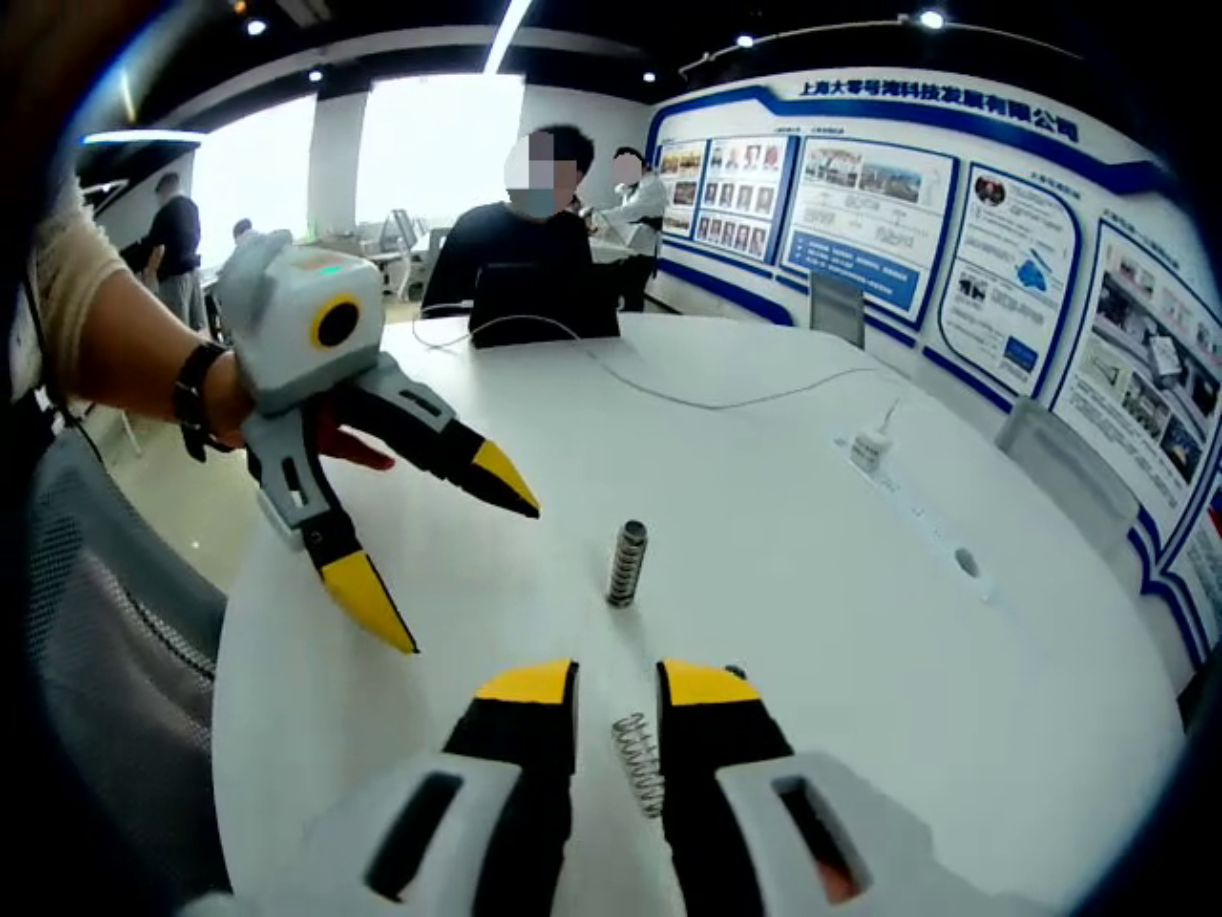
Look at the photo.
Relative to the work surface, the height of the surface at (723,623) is 0.0 inches.
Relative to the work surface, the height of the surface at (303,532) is 3.2 inches.
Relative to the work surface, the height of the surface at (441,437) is 3.1 inches.
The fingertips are 2.7 inches off the work surface.
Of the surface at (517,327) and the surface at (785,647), the surface at (785,647) is lower.
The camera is 7.5 inches above the work surface.
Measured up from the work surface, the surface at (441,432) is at 3.2 inches.
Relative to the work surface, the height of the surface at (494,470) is 2.5 inches.
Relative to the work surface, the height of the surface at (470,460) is 2.7 inches.
